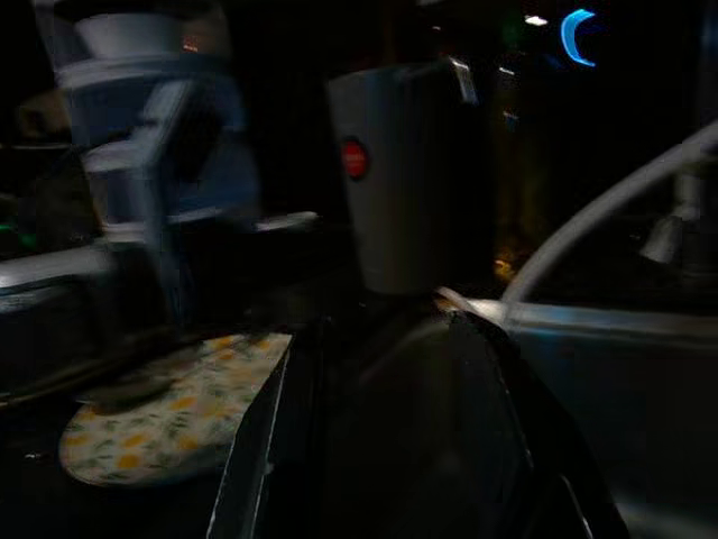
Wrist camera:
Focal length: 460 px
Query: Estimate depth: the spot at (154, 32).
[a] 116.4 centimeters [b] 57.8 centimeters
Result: [b] 57.8 centimeters
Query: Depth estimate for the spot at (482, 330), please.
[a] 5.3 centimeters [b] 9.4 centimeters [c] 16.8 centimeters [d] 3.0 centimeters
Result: [b] 9.4 centimeters
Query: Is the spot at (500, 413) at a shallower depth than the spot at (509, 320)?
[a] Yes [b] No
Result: [a] Yes
